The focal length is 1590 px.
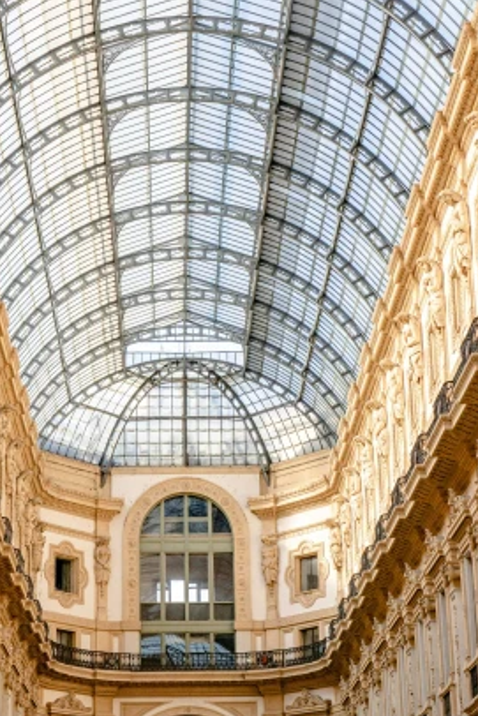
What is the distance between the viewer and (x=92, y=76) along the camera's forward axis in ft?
145

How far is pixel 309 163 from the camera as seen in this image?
47539mm

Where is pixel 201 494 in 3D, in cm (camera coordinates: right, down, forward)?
(-146, 539, 6282)

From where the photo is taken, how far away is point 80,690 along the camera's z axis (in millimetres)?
57865

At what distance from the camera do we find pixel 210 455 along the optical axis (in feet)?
213

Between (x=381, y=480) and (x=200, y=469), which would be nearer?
(x=381, y=480)

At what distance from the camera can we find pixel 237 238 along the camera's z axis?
5589 centimetres

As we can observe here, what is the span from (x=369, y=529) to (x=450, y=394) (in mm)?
17546

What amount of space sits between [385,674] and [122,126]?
17.9 metres

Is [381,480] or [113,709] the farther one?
[113,709]

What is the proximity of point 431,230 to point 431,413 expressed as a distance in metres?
4.16

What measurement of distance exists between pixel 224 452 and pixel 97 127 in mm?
20945

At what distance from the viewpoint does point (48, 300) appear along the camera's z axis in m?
55.0

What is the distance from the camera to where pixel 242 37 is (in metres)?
42.8

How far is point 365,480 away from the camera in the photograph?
1958 inches

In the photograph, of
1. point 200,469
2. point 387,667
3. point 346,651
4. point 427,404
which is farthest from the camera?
point 200,469

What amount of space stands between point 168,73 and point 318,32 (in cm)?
675

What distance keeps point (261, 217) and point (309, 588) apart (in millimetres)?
15166

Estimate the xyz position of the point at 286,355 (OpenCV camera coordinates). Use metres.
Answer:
(1.87, -0.10, 62.66)

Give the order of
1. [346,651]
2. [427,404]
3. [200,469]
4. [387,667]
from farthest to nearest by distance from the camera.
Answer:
[200,469] → [346,651] → [387,667] → [427,404]

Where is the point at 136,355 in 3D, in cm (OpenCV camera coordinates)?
(-418, -11, 6504)

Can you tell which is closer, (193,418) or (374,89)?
(374,89)

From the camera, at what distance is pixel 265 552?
61127 millimetres
